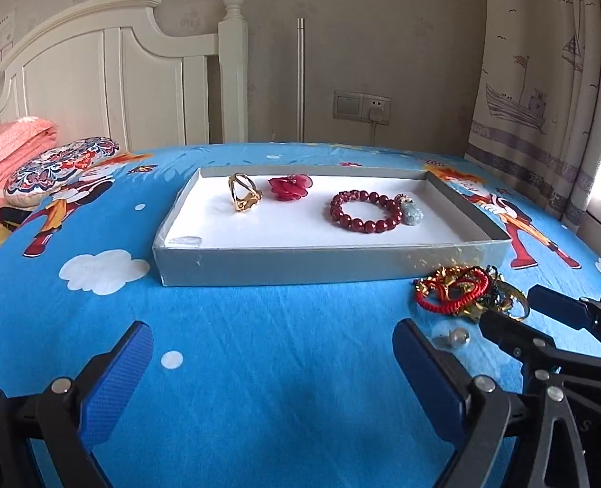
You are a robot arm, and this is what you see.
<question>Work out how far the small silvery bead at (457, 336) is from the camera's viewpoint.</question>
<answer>0.153 m.</answer>
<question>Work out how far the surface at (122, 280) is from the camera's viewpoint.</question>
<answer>0.189 m.</answer>
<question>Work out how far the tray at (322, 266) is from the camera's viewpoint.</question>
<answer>0.193 m.</answer>
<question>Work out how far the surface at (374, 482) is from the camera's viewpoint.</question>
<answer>0.091 m.</answer>
